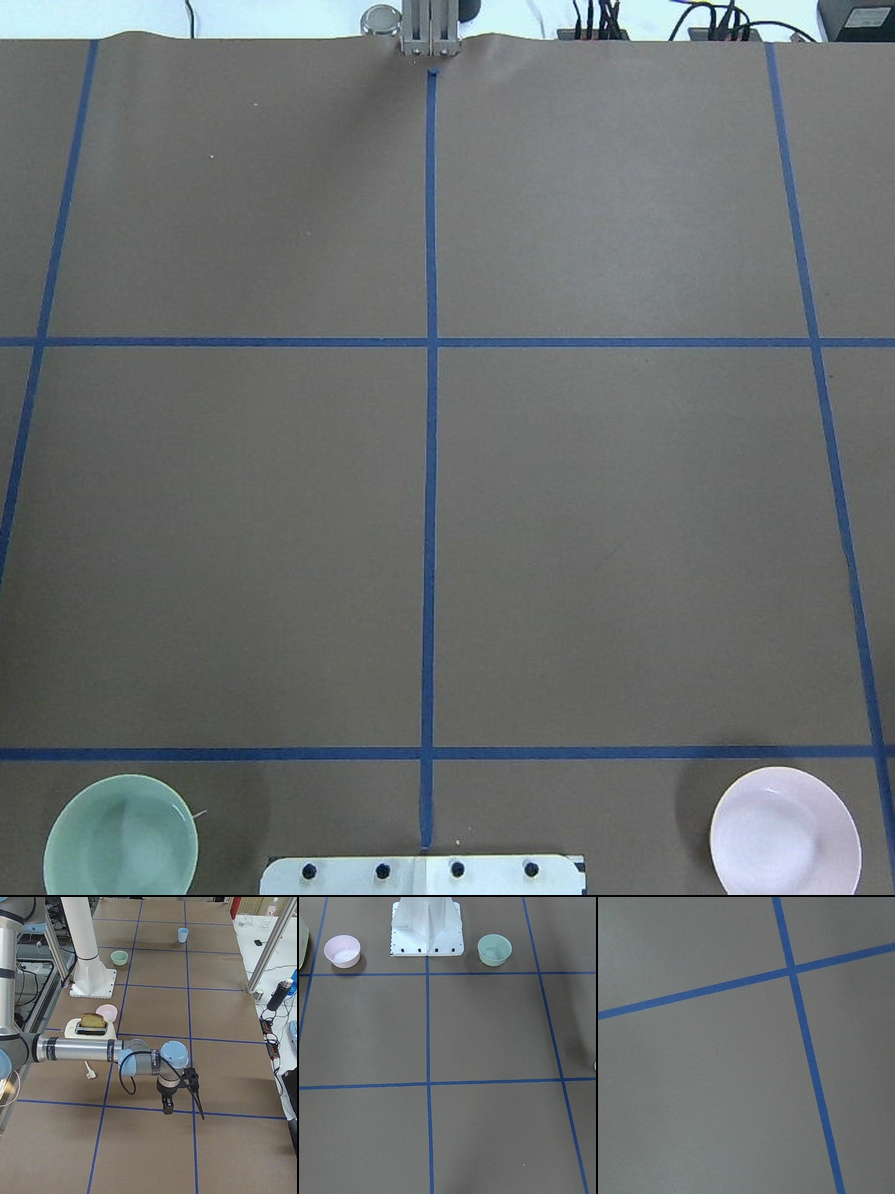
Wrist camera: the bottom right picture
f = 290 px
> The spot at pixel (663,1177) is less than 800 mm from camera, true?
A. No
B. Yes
B. Yes
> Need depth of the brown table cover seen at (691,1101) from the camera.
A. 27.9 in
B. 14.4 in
B. 14.4 in
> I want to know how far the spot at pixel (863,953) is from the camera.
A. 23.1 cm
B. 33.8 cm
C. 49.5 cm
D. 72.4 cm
B. 33.8 cm
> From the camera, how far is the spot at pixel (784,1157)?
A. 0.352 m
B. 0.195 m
A. 0.352 m
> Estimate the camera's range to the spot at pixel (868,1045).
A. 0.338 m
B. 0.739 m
A. 0.338 m
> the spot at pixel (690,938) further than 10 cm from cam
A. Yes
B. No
A. Yes
